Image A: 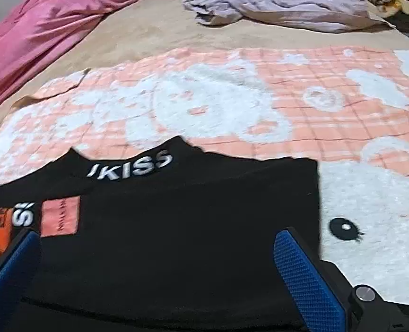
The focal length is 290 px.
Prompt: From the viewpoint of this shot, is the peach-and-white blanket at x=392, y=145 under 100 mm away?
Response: no

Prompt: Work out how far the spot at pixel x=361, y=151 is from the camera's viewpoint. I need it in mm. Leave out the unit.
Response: 316

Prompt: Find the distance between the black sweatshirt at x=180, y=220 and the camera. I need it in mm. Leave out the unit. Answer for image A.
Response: 257

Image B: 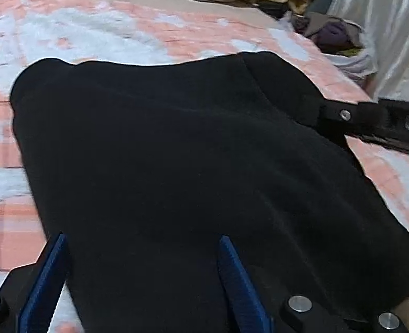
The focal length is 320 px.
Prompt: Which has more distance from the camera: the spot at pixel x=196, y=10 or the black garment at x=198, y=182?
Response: spot at pixel x=196, y=10

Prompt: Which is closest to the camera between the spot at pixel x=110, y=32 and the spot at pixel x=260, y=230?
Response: spot at pixel x=260, y=230

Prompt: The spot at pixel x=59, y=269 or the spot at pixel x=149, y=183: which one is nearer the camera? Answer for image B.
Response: spot at pixel x=59, y=269

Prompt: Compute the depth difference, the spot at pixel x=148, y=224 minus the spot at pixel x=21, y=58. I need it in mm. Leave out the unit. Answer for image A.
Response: -397

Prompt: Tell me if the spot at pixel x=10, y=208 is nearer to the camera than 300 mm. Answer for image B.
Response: yes

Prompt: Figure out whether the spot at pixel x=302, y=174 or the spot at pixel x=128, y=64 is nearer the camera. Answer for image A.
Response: spot at pixel x=302, y=174

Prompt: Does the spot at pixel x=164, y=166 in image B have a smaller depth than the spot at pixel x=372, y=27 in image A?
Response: yes

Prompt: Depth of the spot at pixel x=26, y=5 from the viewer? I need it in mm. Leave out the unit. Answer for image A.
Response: 1113

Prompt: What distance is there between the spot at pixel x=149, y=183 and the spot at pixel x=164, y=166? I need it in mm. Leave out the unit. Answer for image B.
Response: 11

